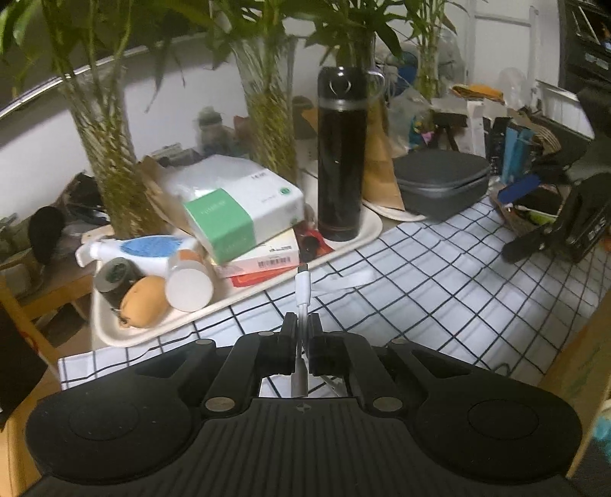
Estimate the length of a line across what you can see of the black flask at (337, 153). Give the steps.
Physical span ≈ 6.0 cm
Opposite edges: (317, 153), (364, 153)
Span in pixels = 364 - 317 = 47 px
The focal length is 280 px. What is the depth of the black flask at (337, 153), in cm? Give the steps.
Depth = focal length × physical span / span in pixels = 280 × 6.0 / 47 = 35.7 cm
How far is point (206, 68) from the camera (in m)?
0.715
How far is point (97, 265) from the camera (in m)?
0.369
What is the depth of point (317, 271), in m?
0.362
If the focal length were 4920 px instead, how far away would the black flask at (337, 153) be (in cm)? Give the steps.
Depth = focal length × physical span / span in pixels = 4920 × 6.0 / 47 = 628.1 cm
